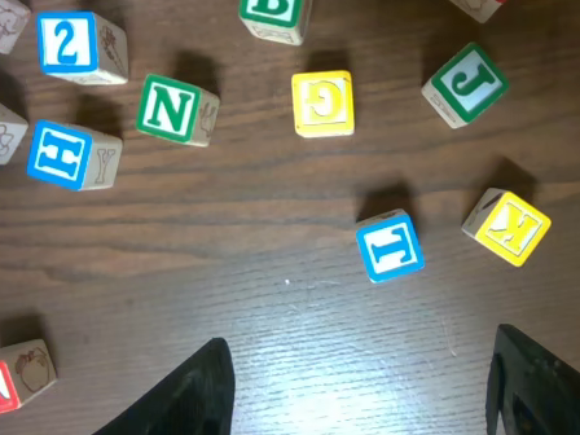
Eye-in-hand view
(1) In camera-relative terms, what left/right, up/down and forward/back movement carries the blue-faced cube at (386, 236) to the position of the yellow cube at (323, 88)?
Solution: 32 mm to the left, 75 mm up, 8 mm back
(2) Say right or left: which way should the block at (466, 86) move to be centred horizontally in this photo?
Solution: Left
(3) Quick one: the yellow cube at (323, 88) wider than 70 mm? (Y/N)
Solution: N
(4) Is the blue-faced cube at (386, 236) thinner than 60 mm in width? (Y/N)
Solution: Y
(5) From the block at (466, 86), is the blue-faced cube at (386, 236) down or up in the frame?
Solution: Down
